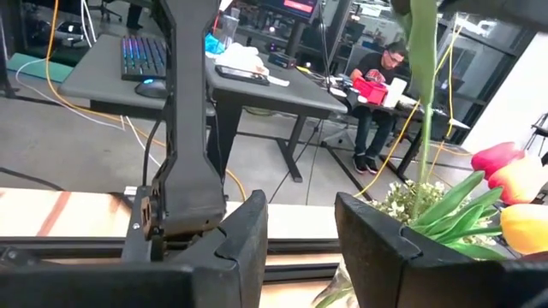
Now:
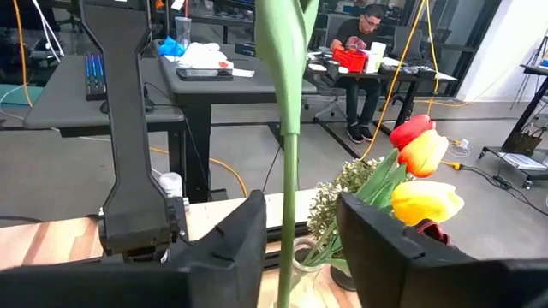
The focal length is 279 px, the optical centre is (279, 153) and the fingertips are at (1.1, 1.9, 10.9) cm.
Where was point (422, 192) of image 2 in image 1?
[542, 215]
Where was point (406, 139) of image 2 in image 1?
[495, 163]
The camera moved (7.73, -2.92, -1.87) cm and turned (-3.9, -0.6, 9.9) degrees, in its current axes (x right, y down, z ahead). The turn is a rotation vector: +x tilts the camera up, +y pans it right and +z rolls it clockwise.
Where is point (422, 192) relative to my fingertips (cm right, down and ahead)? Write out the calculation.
In image 1: (542, 215)
Lens distortion: small
Corrected for the turn = (542, 215) rotated by (3.9, 0.6, -9.9) degrees = (551, 150)
Parallax in x = 551 - 422 = 129 px
Pixels from centre = 551 - 279 = 272 px
Depth = (focal length * move right - pixels from centre * move ahead) / parallax = (279 * 7.73 - 272 * (-1.87)) / 129 = (2156.67 - (-508.64)) / 129 = 2665.31 / 129 = 20.7 cm
Right of the camera = (x - centre x) * depth / focal length = (422 - 279) * 20.7 / 279 = 10.6 cm
Down from the camera = (y - centre y) * depth / focal length = (192 - 153) * 20.7 / 279 = 2.9 cm
From the fingertips = (right, down, depth) - fingertips = (10.6, 2.9, 20.7) - (1.1, 1.9, 10.9) = (9.5, 1.0, 9.8) cm
Between the fingers? no
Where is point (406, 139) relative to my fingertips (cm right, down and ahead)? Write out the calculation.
In image 1: (495, 163)
Lens distortion: small
Corrected for the turn = (495, 163) rotated by (3.9, 0.6, -9.9) degrees = (498, 106)
Parallax in x = 498 - 406 = 92 px
Pixels from centre = 498 - 279 = 219 px
Depth = (focal length * move right - pixels from centre * move ahead) / parallax = (279 * 7.73 - 219 * (-1.87)) / 92 = (2156.67 - (-409.53)) / 92 = 2566.2 / 92 = 27.9 cm
Right of the camera = (x - centre x) * depth / focal length = (406 - 279) * 27.9 / 279 = 12.7 cm
Down from the camera = (y - centre y) * depth / focal length = (139 - 153) * 27.9 / 279 = -1.4 cm
From the fingertips = (right, down, depth) - fingertips = (12.7, -1.4, 27.9) - (1.1, 1.9, 10.9) = (11.6, -3.3, 17.0) cm
Between the fingers? no
